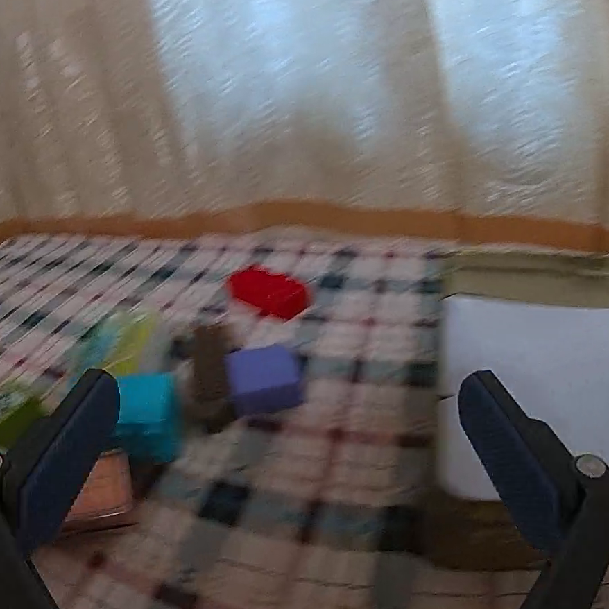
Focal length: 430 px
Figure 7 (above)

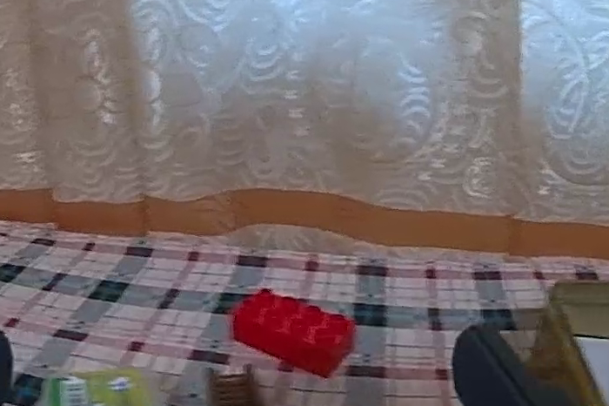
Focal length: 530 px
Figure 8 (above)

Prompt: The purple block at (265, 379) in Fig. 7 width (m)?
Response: Approximately 0.042 metres.

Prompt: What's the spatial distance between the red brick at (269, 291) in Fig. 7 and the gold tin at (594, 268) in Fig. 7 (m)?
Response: Estimated: 0.247 metres.

